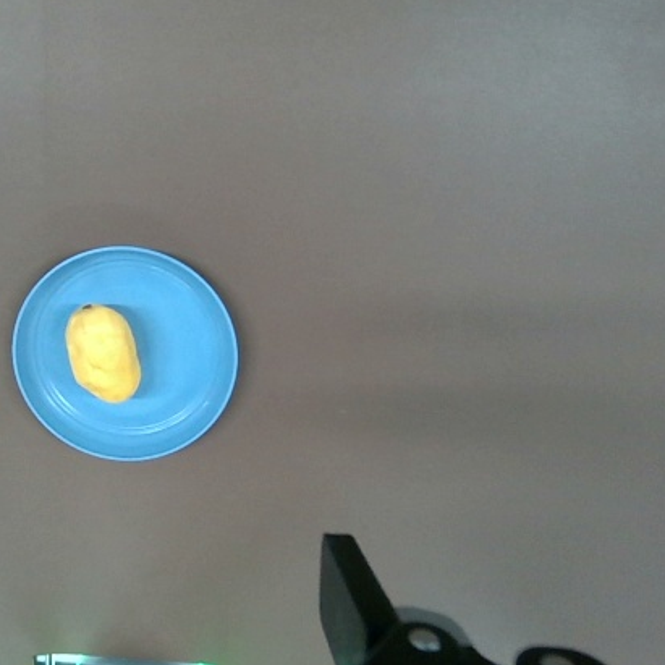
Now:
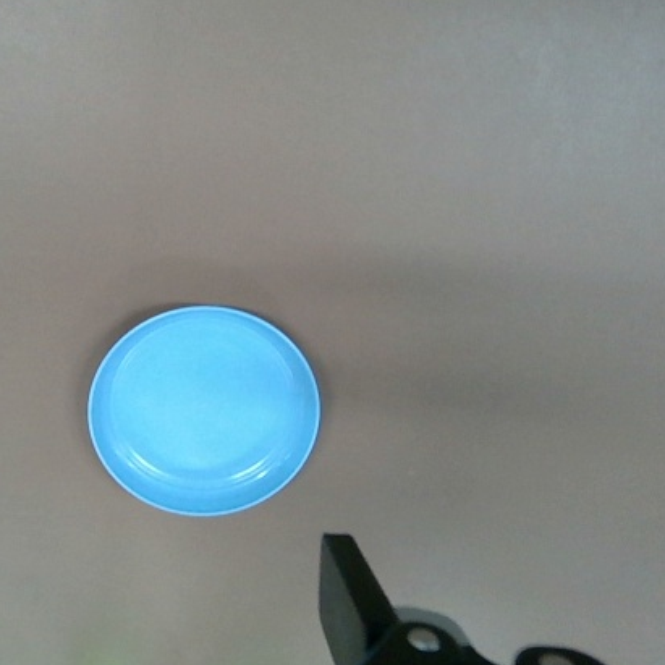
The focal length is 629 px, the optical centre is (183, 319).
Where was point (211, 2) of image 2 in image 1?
out of view
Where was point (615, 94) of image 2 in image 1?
[500, 8]
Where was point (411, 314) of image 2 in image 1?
[325, 245]
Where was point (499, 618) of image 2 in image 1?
[456, 562]
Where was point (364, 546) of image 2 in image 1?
[308, 489]
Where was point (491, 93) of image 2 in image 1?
[375, 16]
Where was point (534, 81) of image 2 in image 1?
[417, 1]
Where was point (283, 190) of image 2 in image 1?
[184, 128]
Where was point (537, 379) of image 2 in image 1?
[462, 304]
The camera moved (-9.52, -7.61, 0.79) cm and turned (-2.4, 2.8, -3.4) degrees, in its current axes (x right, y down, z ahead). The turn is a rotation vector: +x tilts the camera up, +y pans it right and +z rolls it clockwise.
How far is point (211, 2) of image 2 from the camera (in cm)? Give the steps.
Match in image 1: out of view, so can't triangulate
Depth ~ 46.0 cm
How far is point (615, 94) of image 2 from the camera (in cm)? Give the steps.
Match in image 1: (500, 8)
Lens distortion: small
Corrected for the turn = (500, 8) rotated by (2.4, -2.8, 3.4) degrees = (487, 1)
Parallax in x = 487 - 615 = -128 px
Pixels from centre = 487 - 183 = 304 px
Depth = (focal length * move right - pixels from centre * move ahead) / parallax = (629 * (-9.52) - 304 * 0.79) / (-128) = (-5988.08 - 240.16) / (-128) = -6228.24 / (-128) = 48.7 cm
